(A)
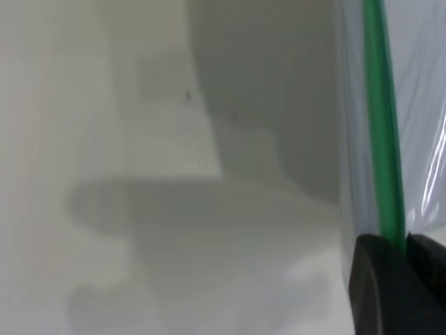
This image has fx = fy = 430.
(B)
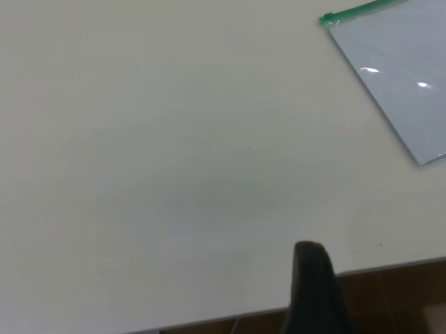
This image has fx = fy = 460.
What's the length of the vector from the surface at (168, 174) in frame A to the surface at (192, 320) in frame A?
0.09 metres
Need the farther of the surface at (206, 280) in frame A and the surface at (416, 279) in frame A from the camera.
The surface at (206, 280) in frame A
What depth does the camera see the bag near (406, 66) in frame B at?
0.57 metres
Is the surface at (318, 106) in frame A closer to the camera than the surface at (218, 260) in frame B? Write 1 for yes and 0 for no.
1
